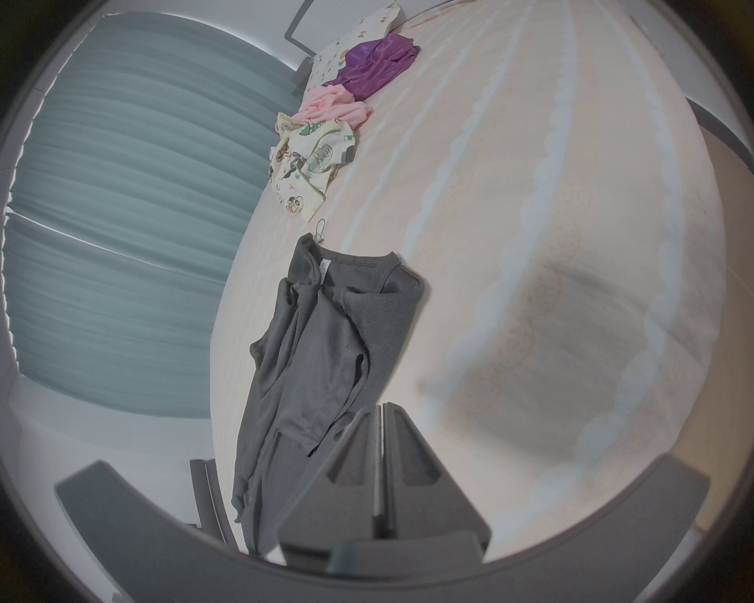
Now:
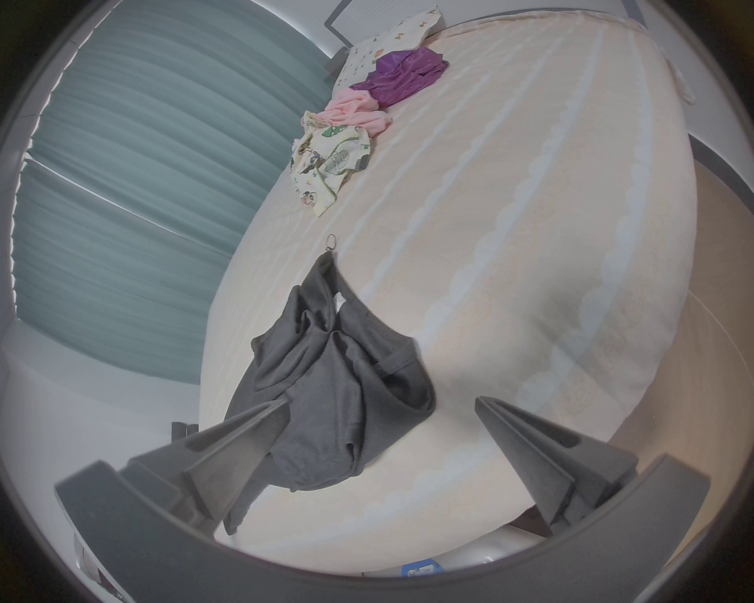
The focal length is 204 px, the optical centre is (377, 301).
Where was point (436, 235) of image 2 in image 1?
[462, 208]
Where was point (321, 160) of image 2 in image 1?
[302, 161]
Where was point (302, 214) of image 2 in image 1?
[289, 224]
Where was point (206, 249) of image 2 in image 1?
[199, 280]
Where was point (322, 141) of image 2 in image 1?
[300, 141]
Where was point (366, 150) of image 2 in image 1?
[351, 141]
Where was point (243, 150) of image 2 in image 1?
[222, 174]
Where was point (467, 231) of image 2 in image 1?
[501, 197]
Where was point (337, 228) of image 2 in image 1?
[332, 228]
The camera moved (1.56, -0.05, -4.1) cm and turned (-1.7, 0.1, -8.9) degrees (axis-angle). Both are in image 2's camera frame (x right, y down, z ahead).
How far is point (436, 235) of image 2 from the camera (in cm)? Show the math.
Match in image 1: (462, 208)
Lens distortion: too large to triangulate
Depth by eye ≈ 16.0 cm
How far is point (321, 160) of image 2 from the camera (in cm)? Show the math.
Match in image 1: (302, 161)
Lens distortion: too large to triangulate
Depth by eye ≈ 32.5 cm
